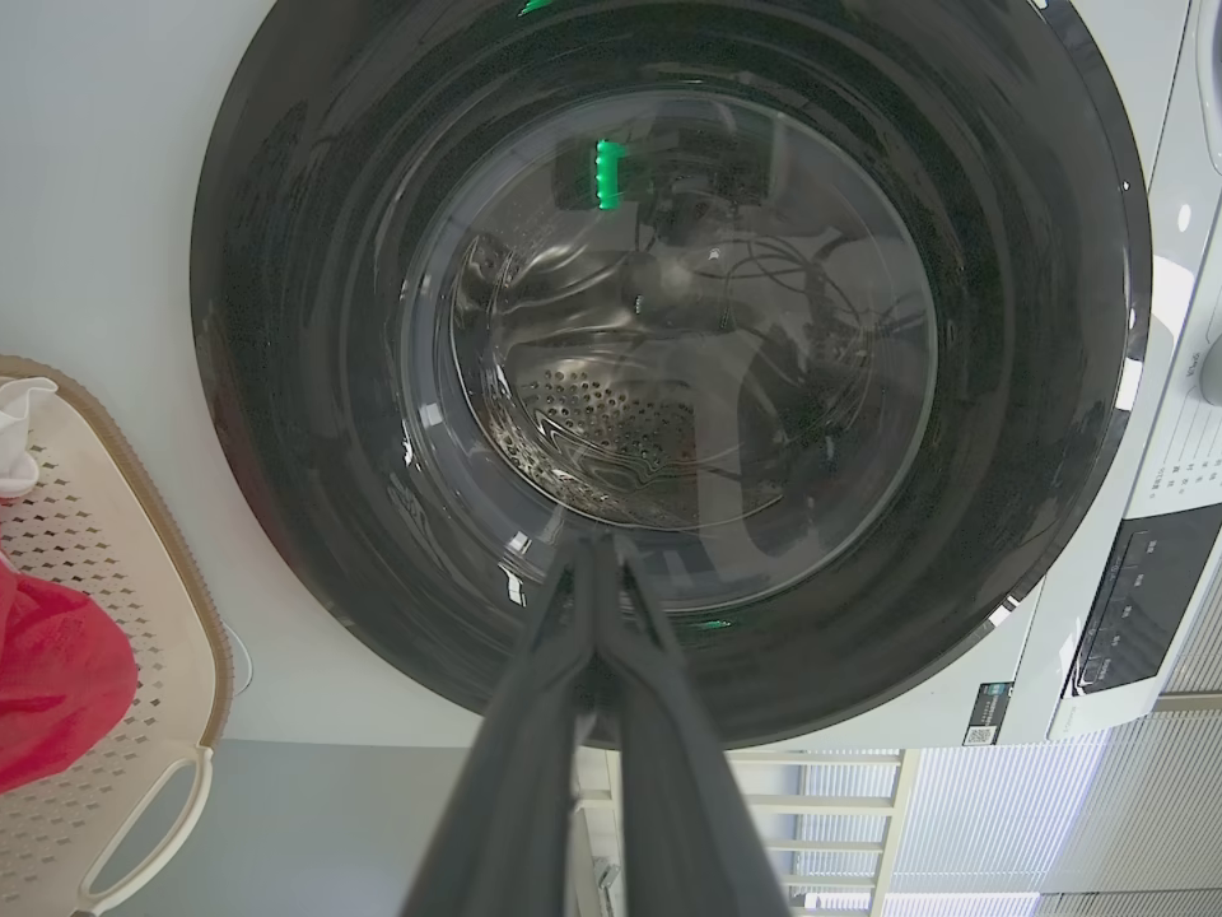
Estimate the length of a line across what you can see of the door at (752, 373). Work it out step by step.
True size ≈ 44.2 cm
Endpoints: (201, 373), (1122, 373)
Size in pixels = 1122 - 201 = 921 px
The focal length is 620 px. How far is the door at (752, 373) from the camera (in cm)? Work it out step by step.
Distance from the camera = focal length · true size / size in pixels = 620 · 44.2 / 921 = 29.8 cm
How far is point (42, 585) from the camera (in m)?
0.321
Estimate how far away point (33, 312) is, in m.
0.349
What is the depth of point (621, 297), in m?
0.351
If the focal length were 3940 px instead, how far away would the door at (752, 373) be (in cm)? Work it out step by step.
Distance from the camera = focal length · true size / size in pixels = 3940 · 44.2 / 921 = 189.1 cm
